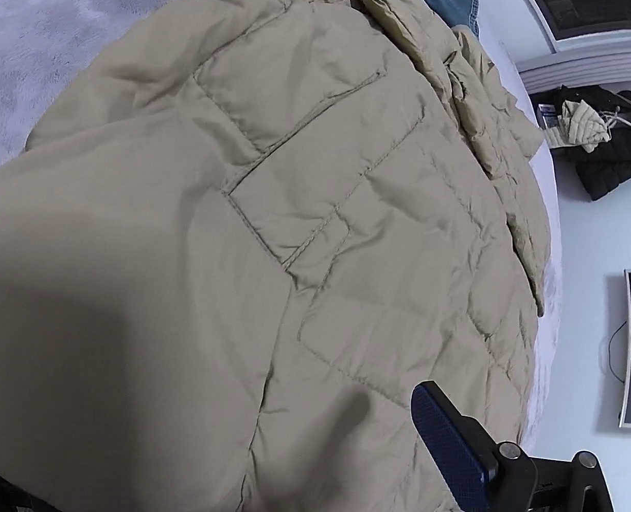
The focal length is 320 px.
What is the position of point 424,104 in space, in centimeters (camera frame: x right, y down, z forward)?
(7.9, -10.8, 19.9)

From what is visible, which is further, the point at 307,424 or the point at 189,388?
the point at 307,424

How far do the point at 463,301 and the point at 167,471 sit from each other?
0.593 feet

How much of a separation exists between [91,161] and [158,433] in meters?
0.072

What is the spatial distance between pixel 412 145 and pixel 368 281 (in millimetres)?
80

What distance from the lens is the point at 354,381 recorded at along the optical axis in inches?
4.92

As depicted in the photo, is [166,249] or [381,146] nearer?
[166,249]

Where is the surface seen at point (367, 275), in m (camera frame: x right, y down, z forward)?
(0.022, 0.008, 0.136)

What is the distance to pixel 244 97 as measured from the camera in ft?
0.326

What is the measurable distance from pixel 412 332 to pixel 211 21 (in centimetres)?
15.8

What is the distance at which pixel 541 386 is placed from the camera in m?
0.521

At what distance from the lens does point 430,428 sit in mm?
83

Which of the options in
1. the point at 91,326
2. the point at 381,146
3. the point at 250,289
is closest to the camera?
the point at 91,326

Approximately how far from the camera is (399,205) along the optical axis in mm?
151

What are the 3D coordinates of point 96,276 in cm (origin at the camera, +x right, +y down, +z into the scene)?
(-5.0, 0.4, 6.0)

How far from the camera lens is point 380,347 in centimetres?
13.7

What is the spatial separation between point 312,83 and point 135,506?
0.159 m

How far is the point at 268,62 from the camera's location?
0.102 metres

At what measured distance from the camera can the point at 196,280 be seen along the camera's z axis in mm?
80

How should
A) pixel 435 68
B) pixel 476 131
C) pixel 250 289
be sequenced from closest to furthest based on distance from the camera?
pixel 250 289, pixel 435 68, pixel 476 131

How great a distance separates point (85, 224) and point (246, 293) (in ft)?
0.175

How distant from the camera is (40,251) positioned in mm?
52

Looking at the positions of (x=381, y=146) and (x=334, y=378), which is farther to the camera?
(x=381, y=146)
